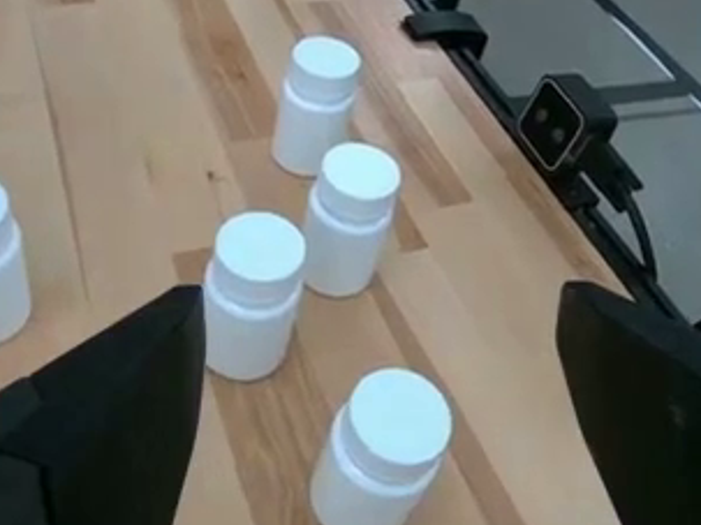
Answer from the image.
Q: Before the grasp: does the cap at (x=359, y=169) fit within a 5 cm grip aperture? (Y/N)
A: Y
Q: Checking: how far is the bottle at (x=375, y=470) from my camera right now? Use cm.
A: 24.8 cm
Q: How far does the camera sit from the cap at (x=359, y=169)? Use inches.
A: 13.2 in
